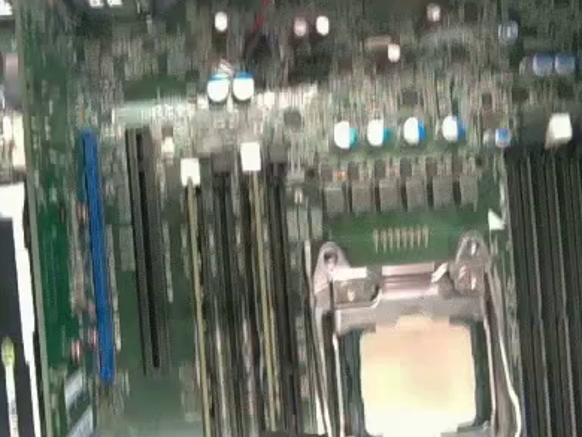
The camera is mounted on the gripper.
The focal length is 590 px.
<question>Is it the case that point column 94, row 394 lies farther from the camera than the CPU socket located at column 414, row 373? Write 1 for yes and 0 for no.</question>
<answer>0</answer>
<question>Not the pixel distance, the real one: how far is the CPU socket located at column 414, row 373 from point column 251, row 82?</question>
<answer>About 123 mm, straight-line.</answer>
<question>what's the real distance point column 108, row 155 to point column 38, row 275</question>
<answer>Roughly 81 mm in a straight line.</answer>
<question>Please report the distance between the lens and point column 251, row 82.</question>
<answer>Estimated at 216 mm.</answer>
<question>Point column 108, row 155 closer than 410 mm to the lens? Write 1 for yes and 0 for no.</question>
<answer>1</answer>
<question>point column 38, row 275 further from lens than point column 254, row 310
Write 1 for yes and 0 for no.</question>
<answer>0</answer>
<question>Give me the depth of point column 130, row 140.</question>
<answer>It's 215 mm away.</answer>
